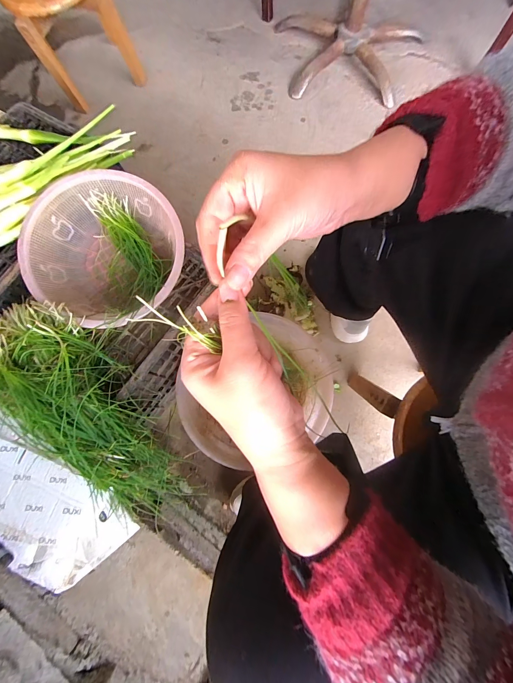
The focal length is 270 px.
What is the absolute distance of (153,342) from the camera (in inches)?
21.30

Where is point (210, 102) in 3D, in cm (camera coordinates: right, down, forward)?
(-16.3, -85.0, 96.6)

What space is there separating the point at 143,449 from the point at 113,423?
0.223ft

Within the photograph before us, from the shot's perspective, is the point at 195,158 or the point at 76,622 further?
the point at 195,158

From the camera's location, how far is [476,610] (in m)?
0.18

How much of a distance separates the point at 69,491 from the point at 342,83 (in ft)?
4.60

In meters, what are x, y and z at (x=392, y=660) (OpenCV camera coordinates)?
(0.077, 0.180, 0.153)

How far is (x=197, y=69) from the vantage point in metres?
1.01

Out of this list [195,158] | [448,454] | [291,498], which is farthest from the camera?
[195,158]

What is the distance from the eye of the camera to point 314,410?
2.127 feet

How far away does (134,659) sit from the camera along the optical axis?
0.45m

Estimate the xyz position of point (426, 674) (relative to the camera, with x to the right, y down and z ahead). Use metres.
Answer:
(0.096, 0.187, 0.153)

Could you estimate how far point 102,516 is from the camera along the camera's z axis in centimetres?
46.3

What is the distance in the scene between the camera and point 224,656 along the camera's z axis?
20.8 cm

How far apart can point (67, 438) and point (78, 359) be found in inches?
4.99

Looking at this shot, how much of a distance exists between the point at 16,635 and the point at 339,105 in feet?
4.89

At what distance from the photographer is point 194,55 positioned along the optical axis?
1.03 metres

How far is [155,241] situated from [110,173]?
0.13m

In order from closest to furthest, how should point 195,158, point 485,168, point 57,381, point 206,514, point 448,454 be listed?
point 485,168, point 448,454, point 57,381, point 206,514, point 195,158

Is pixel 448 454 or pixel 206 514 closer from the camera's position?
pixel 448 454

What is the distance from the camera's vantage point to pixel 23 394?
41.0 centimetres

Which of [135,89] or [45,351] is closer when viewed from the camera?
[45,351]

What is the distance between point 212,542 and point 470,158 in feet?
2.39
